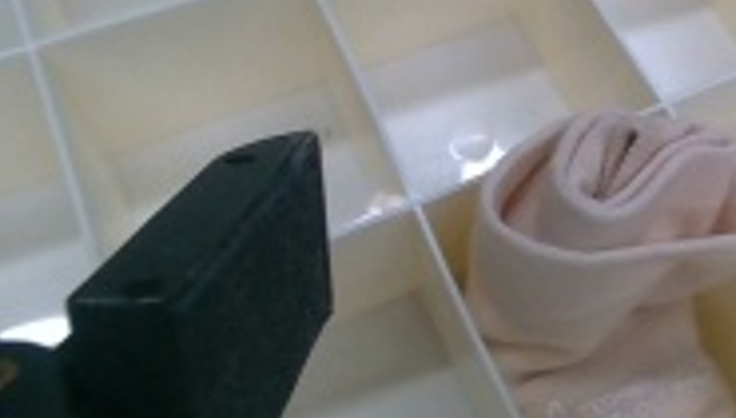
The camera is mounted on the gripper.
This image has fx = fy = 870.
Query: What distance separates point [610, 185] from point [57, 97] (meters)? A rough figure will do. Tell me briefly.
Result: Point [610, 185] and point [57, 97] sit about 0.11 m from each other.
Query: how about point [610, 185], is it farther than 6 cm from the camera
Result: Yes
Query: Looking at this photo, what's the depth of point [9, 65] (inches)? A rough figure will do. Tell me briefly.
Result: Point [9, 65] sits 7 in from the camera.
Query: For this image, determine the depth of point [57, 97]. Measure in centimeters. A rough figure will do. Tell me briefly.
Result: Point [57, 97] is at a depth of 19 cm.
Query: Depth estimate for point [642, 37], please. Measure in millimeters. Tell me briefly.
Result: The z-distance from the camera to point [642, 37] is 235 mm.
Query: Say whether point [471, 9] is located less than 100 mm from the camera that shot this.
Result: No
